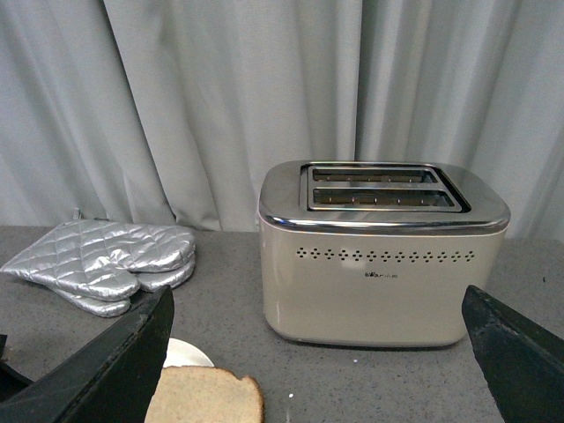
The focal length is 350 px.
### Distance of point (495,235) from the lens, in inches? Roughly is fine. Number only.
13

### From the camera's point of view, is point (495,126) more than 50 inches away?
no

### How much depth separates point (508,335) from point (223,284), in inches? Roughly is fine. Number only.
17

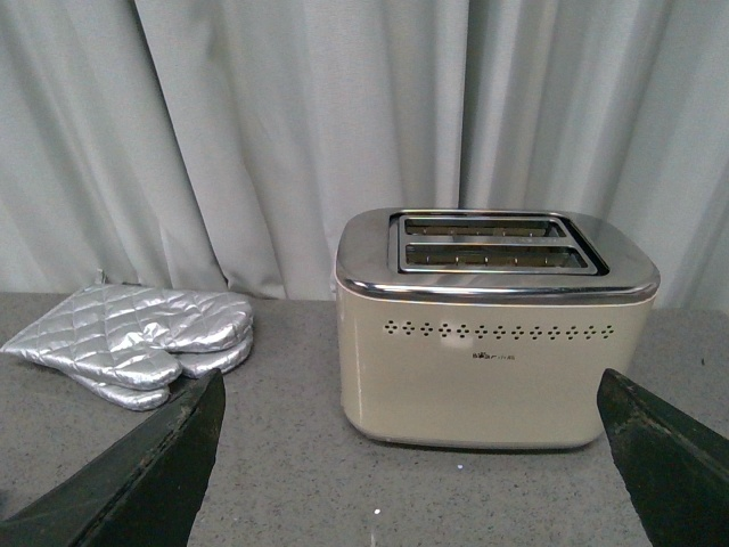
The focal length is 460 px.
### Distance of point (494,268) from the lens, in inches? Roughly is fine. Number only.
14

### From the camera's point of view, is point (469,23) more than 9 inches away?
yes

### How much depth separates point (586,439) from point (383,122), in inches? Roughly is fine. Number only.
4

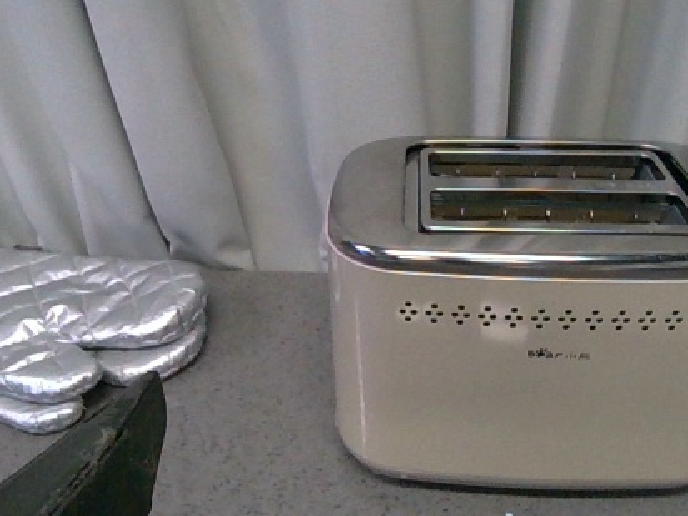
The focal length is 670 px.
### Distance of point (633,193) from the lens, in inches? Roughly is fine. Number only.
14

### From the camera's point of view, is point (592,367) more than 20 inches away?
no

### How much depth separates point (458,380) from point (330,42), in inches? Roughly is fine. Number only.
5

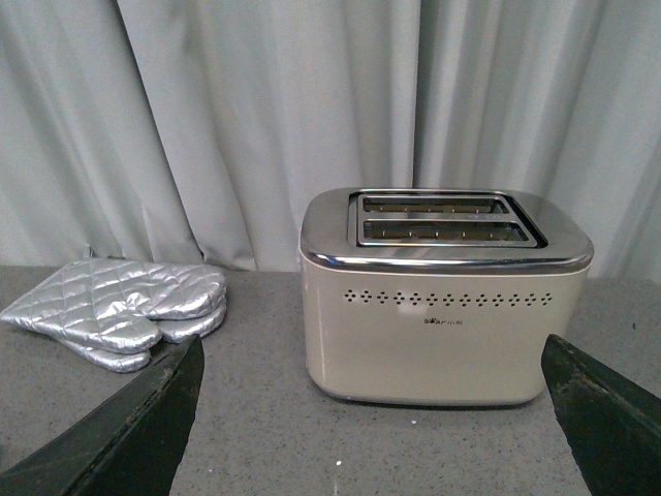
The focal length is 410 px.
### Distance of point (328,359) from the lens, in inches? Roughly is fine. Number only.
15

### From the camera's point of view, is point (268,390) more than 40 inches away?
no

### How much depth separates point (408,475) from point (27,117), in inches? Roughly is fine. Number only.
7

